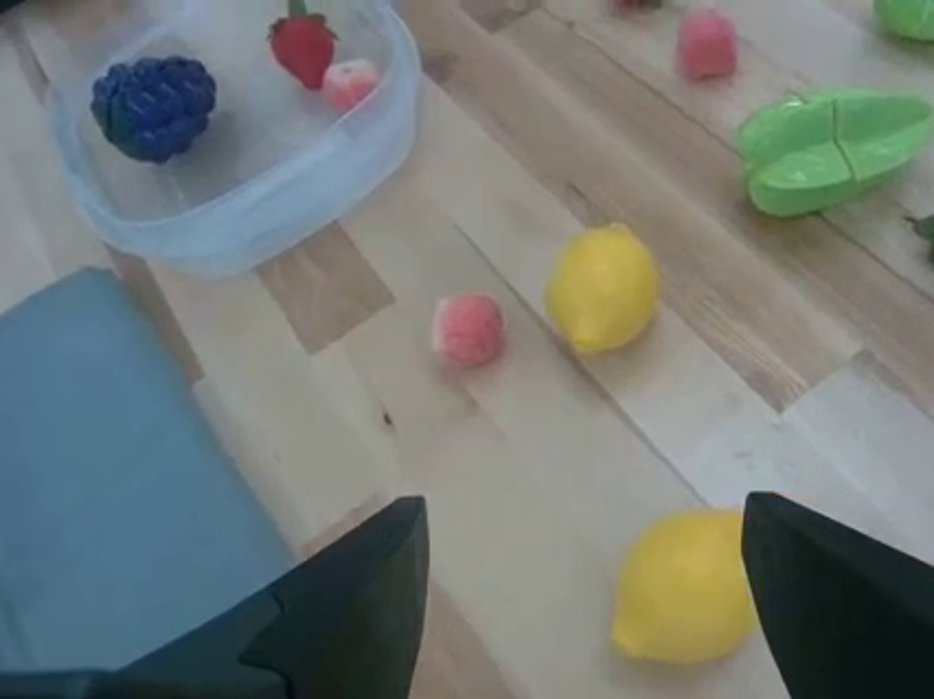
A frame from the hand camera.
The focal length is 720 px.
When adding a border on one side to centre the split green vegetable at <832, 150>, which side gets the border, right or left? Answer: Right
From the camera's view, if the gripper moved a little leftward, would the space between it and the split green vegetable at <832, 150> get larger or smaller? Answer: Larger
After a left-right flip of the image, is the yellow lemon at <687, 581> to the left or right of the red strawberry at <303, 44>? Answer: Left
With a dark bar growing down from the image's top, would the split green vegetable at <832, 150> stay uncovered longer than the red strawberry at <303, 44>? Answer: Yes
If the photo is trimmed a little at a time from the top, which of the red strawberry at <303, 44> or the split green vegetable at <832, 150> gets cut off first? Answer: The red strawberry
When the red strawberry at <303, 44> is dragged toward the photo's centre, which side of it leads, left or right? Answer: Right
